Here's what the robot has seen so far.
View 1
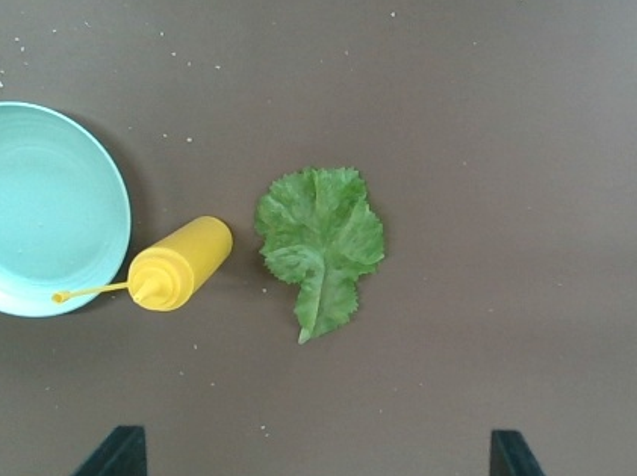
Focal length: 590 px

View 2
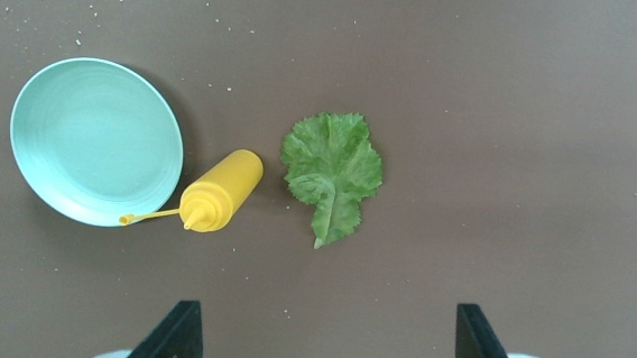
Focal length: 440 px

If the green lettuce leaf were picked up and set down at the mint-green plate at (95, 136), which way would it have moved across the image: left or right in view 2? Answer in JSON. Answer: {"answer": "left"}
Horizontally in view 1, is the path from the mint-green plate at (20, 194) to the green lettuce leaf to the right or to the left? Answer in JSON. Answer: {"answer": "right"}
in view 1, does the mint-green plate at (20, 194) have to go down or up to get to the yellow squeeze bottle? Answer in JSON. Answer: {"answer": "down"}
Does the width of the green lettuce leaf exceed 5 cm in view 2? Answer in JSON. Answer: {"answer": true}
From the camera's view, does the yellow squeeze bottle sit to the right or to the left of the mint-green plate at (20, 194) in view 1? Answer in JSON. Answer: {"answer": "right"}
